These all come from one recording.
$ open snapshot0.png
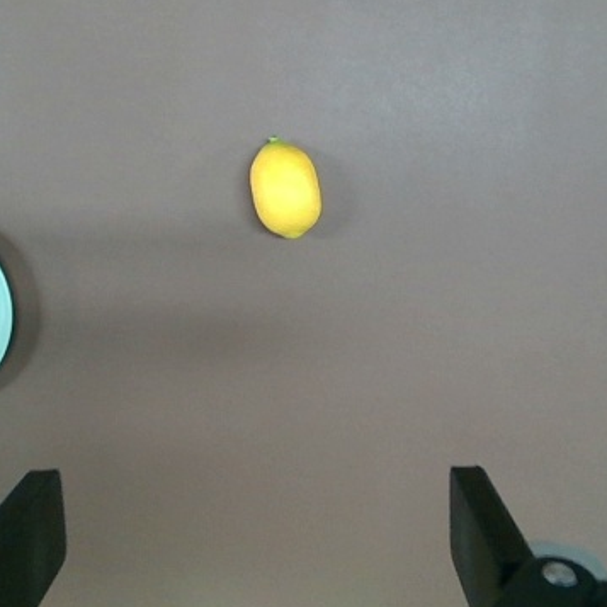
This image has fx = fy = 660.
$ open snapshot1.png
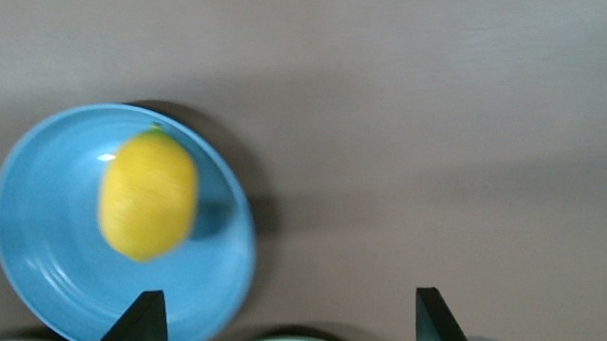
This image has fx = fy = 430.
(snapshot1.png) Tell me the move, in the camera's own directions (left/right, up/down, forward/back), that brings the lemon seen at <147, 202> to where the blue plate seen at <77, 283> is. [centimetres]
left by 8.6, then down by 7.5, then forward by 7.0
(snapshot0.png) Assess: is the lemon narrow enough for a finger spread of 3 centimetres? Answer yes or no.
No.
